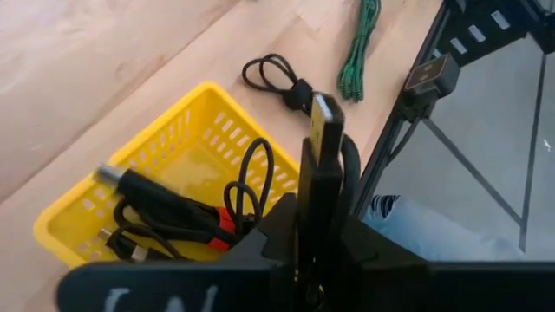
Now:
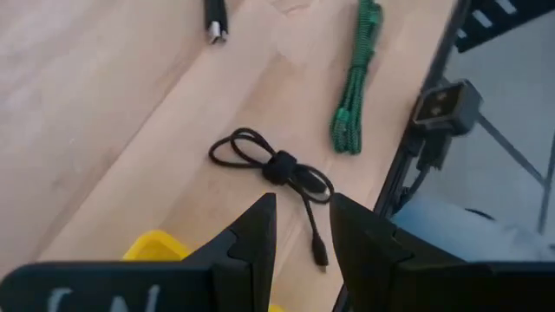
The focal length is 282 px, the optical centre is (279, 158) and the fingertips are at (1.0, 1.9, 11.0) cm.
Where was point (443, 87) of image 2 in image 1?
[429, 62]
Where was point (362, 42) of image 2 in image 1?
[364, 20]
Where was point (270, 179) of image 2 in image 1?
[289, 105]
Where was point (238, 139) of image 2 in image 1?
[268, 62]
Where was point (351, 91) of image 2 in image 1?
[356, 52]
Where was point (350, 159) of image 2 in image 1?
[354, 107]
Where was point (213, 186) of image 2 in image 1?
[241, 102]
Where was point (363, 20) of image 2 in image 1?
[365, 5]
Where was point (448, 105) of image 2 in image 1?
[434, 72]
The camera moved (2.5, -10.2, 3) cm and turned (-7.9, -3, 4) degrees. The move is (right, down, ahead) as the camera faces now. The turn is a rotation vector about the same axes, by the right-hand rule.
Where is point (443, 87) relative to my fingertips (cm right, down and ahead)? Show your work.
Same point in image 1: (429, 62)
Lens distortion: small
Without the rotation = (429, 62) rotated by (7.9, 3, -4) degrees = (450, 0)
Disparity in y = 0 - 87 = -87 px
Pixels from centre = 0 - 158 = -158 px
Depth = (focal length × move down - pixels from centre × move ahead) / disparity = (282 × (-10.2) - (-158) × 3) / (-87) = (-2876.4 - (-474)) / (-87) = -2402.4 / (-87) = 27.6 cm
Right of the camera ≈ 16.2 cm
Down from the camera ≈ -7.1 cm
From the fingertips = (right, down, depth) - fingertips = (16.2, -7.1, 27.6) - (1.0, 1.9, 11.0) = (15.2, -9.0, 16.6) cm
Between the fingers? no
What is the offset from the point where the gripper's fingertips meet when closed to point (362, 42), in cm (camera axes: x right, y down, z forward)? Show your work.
Same point in image 1: (364, 20)
Lens distortion: small
Without the rotation = (364, 20) rotated by (7.9, 3, -4) degrees = (376, -42)
Disparity in y = -42 - 42 = -84 px
Pixels from centre = -42 - 158 = -200 px
Depth = (focal length × move down - pixels from centre × move ahead) / disparity = (282 × (-10.2) - (-200) × 3) / (-84) = (-2876.4 - (-600)) / (-84) = -2276.4 / (-84) = 27.1 cm
Right of the camera ≈ 8.0 cm
Down from the camera ≈ -11.4 cm
From the fingertips = (right, down, depth) - fingertips = (8.0, -11.4, 27.1) - (1.0, 1.9, 11.0) = (7.0, -13.3, 16.1) cm
Between the fingers? no
